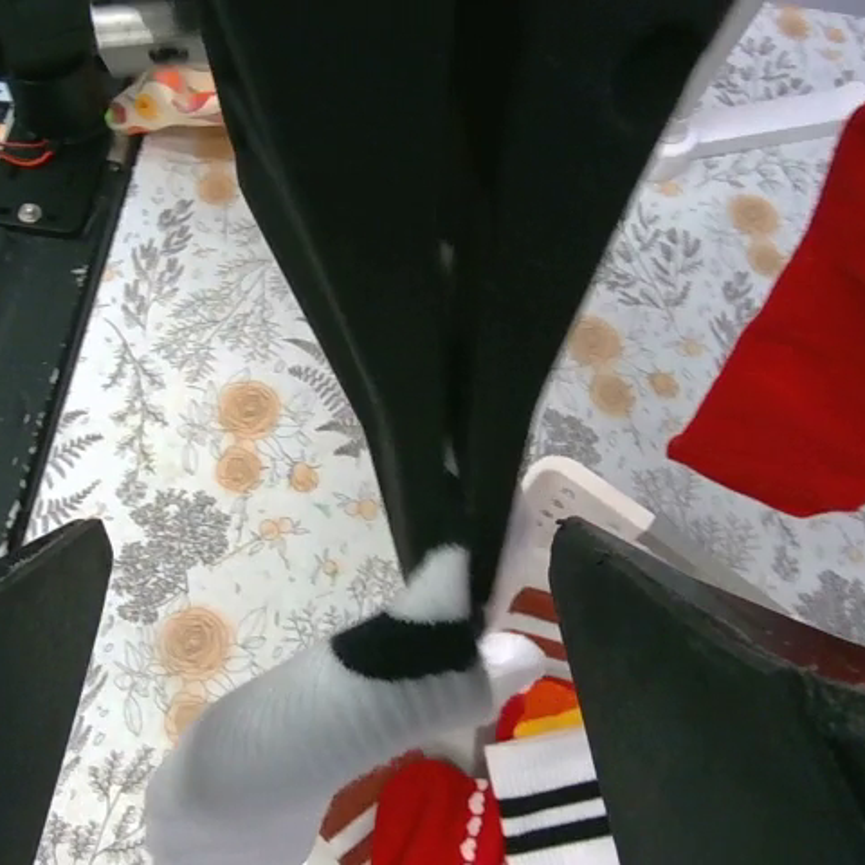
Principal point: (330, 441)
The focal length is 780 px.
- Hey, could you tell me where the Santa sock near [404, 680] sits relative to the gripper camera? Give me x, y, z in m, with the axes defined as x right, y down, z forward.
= (0.010, 0.034, 0.110)
